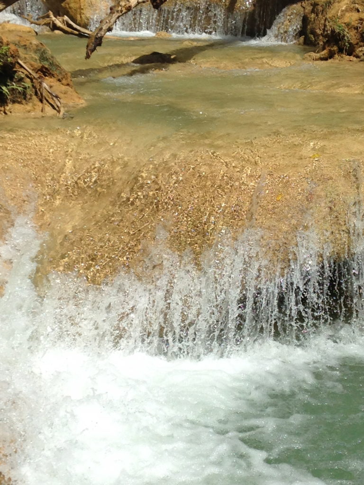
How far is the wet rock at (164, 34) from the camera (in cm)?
1194.5
